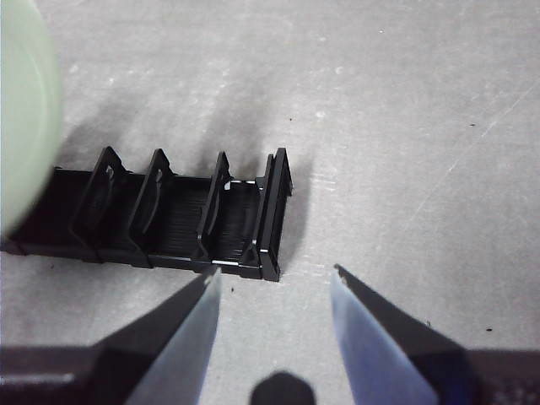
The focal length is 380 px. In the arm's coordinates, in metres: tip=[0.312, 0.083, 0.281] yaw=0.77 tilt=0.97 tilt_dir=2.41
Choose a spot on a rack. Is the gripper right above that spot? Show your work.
Rack: at (170, 218)
Spot straight below the gripper: (303, 398)
Error right in the image: about -0.147 m
Error up in the image: about 0.183 m
Image right, in the arm's axes = (cos(yaw), sin(yaw)) = (cos(0.77), sin(0.77)) = (0.718, 0.696)
Image up, in the arm's axes = (-sin(yaw), cos(yaw)) = (-0.696, 0.718)
Move = error right * image right + error up * image up = -0.147 * (0.718, 0.696) + 0.183 * (-0.696, 0.718) = (-0.233, 0.029) m
Target = tip + move = (0.312, 0.083) + (-0.233, 0.029) = (0.079, 0.112) m
Length of the move = sqrt((-0.233)^2 + 0.029^2) = 0.235 m
Lined up (within 0.02 m)? 0.235 >= 0.02, so no
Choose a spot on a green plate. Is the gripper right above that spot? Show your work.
Green plate: at (25, 110)
Spot straight below the gripper: (303, 398)
Error right in the image: about -0.173 m
Error up in the image: about 0.147 m
Image right, in the arm's axes = (cos(yaw), sin(yaw)) = (cos(0.77), sin(0.77)) = (0.718, 0.696)
Image up, in the arm's axes = (-sin(yaw), cos(yaw)) = (-0.696, 0.718)
Move = error right * image right + error up * image up = -0.173 * (0.718, 0.696) + 0.147 * (-0.696, 0.718) = (-0.227, -0.015) m
Target = tip + move = (0.312, 0.083) + (-0.227, -0.015) = (0.085, 0.068) m
Length of the move = sqrt((-0.227)^2 + (-0.015)^2) = 0.227 m
Lined up (within 0.02 m)? 0.227 >= 0.02, so no
